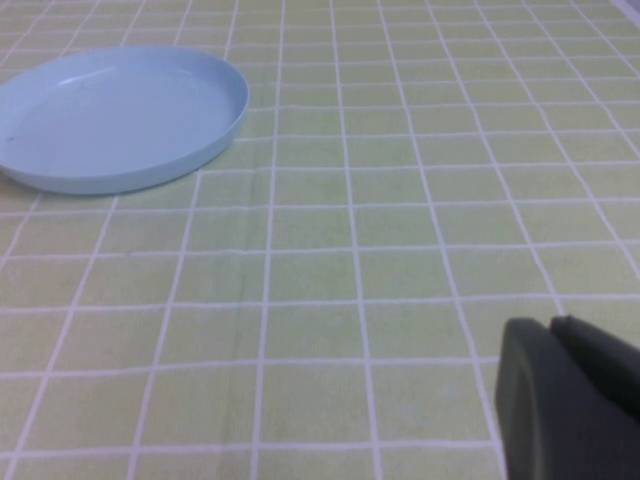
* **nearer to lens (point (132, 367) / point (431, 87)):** point (132, 367)
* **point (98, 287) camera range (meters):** 0.321
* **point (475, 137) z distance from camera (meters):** 0.426
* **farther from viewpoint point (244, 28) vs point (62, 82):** point (244, 28)
